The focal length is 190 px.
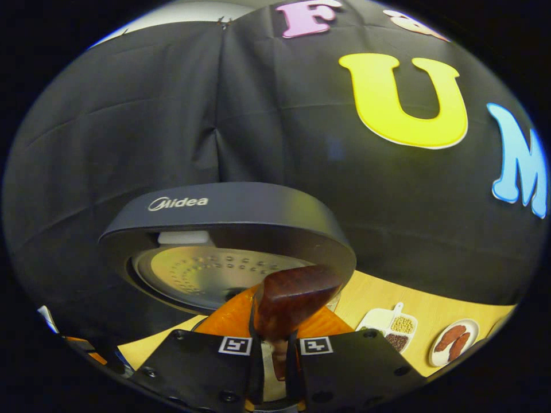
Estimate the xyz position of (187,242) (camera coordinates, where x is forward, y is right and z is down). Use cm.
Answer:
(8.4, -4.4, 2.0)

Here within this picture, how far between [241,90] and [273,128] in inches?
7.76

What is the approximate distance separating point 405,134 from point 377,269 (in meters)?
0.485

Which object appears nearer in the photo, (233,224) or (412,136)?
(233,224)

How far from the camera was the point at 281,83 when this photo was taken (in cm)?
44.4

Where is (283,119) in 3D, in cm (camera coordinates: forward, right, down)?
(48.6, 2.5, -29.4)

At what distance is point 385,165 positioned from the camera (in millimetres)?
410

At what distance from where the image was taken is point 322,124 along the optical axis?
0.459 m

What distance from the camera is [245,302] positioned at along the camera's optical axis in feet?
0.346

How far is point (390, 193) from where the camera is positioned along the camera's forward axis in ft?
1.398

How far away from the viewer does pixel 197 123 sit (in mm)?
532

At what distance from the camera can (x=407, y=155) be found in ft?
1.184

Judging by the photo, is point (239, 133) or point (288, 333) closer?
point (288, 333)

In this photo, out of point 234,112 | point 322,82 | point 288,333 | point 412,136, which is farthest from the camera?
point 234,112

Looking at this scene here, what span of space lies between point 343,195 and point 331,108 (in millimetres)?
292

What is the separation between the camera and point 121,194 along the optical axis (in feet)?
1.808

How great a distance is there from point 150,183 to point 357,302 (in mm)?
861
